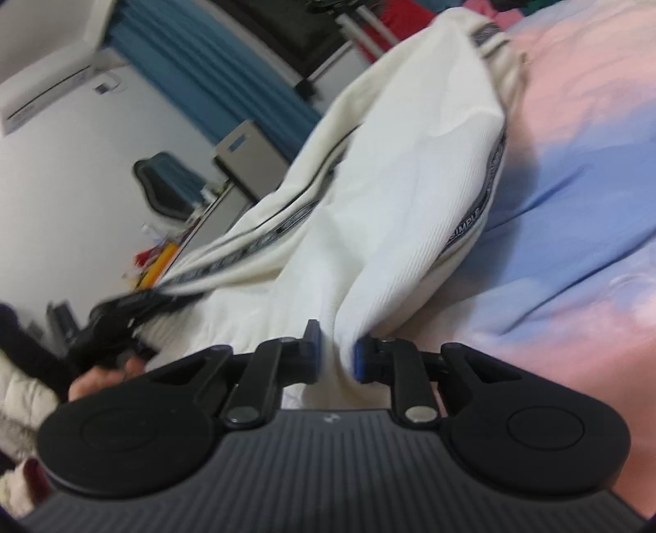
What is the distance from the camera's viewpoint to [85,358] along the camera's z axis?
0.742 feet

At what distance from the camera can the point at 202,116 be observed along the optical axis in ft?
6.054

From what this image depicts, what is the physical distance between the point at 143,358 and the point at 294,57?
1.958 m

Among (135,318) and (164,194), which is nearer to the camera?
(135,318)

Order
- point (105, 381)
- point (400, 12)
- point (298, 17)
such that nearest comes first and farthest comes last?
point (105, 381) < point (400, 12) < point (298, 17)

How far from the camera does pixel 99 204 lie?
140.1 cm

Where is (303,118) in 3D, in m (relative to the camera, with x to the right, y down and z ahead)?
(-0.203, -0.915, 1.715)

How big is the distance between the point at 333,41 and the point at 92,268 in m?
1.912

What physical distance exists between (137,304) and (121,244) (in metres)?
1.594

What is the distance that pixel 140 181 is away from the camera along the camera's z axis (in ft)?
5.345

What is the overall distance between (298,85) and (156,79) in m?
1.185

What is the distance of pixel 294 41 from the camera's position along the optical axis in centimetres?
152.1

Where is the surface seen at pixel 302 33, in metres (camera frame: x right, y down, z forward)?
(-0.209, -1.443, 1.466)

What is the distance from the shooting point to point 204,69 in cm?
164.1

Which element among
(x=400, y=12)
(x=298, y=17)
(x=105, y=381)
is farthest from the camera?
(x=298, y=17)

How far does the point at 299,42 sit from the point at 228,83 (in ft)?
1.766

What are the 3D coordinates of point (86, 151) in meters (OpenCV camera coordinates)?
(-1.657, -0.762, 1.396)

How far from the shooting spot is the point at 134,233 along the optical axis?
60.08 inches

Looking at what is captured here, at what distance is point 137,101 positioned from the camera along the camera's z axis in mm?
1767

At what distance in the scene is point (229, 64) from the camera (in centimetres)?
155.9

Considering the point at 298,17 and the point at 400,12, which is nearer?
the point at 400,12

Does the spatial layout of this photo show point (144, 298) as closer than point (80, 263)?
Yes

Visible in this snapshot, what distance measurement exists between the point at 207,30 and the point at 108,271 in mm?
1688
